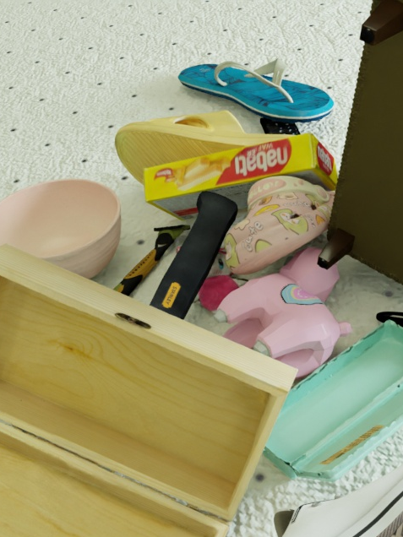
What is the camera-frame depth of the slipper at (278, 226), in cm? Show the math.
Edge pixels: (229, 229), (326, 228)
True size parallel to the image plane ≈ 10.0 cm
Size in the image = sqrt((326 - 229)^2 + (229 - 228)^2) = 97 px
Focal length ≈ 780 px
Depth = focal length * true size / size in the image = 780 * 10.0 / 97 = 80.4 cm
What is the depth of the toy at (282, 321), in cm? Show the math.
Edge pixels: (224, 337), (339, 273)
True size parallel to the image plane ≈ 12.6 cm
Size in the image = sqrt((339 - 224)^2 + (337 - 273)^2) = 132 px
Depth = focal length * true size / size in the image = 780 * 12.6 / 132 = 74.5 cm
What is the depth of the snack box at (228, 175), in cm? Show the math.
Edge pixels: (144, 197), (334, 157)
True size parallel to the image plane ≈ 21.5 cm
Size in the image = sqrt((334 - 144)^2 + (197 - 157)^2) = 194 px
Depth = focal length * true size / size in the image = 780 * 21.5 / 194 = 86.4 cm
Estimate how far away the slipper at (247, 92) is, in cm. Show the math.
Edge pixels: (195, 65), (324, 116)
True size parallel to the image plane ≈ 19.9 cm
Size in the image = sqrt((324 - 195)^2 + (116 - 65)^2) = 139 px
Depth = focal length * true size / size in the image = 780 * 19.9 / 139 = 111.7 cm
